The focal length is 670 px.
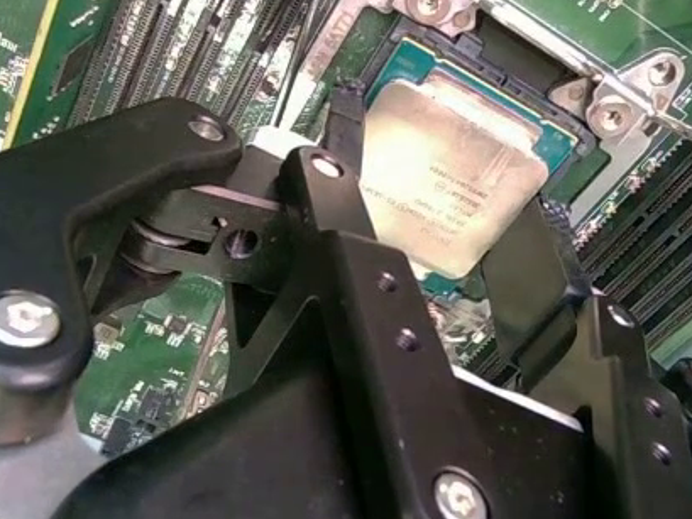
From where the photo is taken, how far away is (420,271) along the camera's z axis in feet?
0.54

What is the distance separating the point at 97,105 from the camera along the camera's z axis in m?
0.15

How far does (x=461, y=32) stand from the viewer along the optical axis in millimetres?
134

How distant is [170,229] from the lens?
0.10 metres

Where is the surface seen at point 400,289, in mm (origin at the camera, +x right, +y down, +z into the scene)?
(7, 4, 85)

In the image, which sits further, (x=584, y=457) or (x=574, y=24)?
(x=574, y=24)

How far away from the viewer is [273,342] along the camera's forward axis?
0.10m

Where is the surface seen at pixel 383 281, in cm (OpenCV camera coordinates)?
(0.5, 0.3, 8.6)

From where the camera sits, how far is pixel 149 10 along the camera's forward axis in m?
0.14

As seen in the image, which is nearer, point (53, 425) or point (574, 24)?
point (53, 425)

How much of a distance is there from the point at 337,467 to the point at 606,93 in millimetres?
103

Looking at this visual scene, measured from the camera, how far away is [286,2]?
0.13 meters

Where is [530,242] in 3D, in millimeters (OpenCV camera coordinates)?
(39, -4, 139)

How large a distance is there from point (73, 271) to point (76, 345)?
1.1cm

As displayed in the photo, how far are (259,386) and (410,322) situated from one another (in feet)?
0.06

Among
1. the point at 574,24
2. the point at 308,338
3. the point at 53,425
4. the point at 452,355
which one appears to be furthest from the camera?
the point at 452,355

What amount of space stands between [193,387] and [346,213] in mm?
126

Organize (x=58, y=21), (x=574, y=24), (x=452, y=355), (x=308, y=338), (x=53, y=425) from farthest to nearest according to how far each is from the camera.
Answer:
(x=452, y=355)
(x=574, y=24)
(x=58, y=21)
(x=308, y=338)
(x=53, y=425)

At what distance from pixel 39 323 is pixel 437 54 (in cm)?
9.6

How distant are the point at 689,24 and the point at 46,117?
131mm

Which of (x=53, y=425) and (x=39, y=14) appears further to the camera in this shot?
(x=39, y=14)

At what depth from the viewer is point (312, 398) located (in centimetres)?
7.4

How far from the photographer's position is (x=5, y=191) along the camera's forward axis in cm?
7.7
